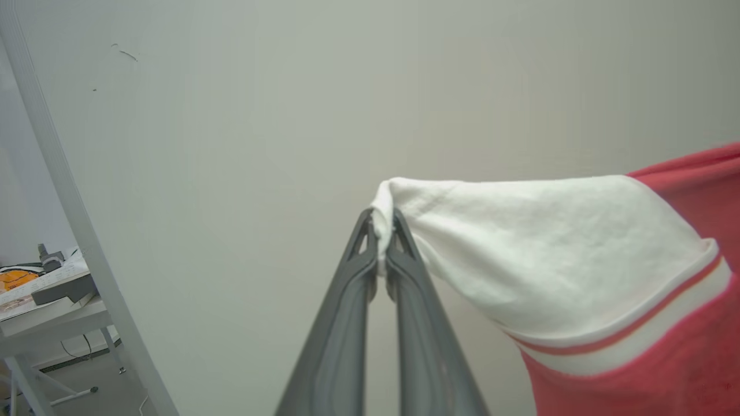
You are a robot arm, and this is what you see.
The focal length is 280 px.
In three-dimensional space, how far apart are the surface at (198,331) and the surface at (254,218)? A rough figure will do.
11 centimeters

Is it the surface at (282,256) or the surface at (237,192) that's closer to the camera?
the surface at (237,192)

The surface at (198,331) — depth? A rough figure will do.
23 centimeters

